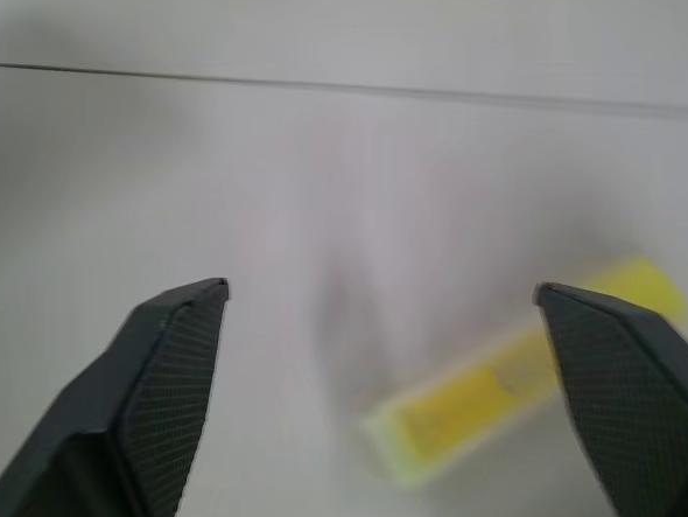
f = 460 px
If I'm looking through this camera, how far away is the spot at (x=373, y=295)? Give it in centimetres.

The camera is 15.9 centimetres from the spot at (x=373, y=295).

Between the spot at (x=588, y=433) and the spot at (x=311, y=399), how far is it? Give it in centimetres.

Estimated: 8.0 centimetres.

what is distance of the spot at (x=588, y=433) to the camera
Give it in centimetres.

Roughly 8.2 centimetres.

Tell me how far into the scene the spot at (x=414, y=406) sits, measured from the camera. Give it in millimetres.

142 millimetres from the camera.

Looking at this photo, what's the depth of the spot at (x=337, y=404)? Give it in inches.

I'd say 5.5 inches.

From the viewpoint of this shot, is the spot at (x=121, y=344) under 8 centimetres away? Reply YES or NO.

YES

